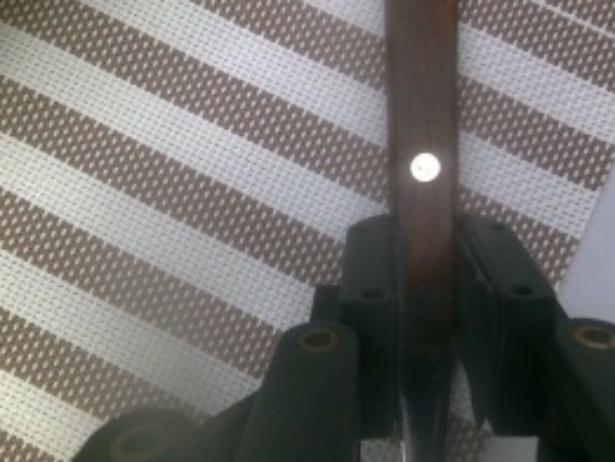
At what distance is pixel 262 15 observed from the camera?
0.117 m

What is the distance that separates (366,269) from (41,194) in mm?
80

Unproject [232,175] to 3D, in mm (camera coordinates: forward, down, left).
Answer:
(115, -12, 16)

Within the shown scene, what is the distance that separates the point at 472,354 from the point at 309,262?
43 mm

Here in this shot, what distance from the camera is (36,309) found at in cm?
11.9

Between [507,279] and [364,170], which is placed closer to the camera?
[507,279]

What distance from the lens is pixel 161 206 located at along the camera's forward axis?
0.117 metres

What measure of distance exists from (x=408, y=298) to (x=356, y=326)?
0.018 metres

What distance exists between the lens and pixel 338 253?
0.110 metres

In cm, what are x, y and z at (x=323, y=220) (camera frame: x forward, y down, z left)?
(11.1, -0.2, -0.4)

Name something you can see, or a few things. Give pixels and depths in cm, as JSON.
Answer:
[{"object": "small silver rivet", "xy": [422, 166], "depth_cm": 8.5}]

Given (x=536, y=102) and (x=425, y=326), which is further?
(x=536, y=102)

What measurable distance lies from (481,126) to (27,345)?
10.9 centimetres

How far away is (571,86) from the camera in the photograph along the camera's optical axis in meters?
0.106

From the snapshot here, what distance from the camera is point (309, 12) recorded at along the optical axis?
0.115m

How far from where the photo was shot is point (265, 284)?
4.42 inches

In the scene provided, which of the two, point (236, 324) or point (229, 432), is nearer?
point (229, 432)

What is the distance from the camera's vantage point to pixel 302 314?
0.111 m
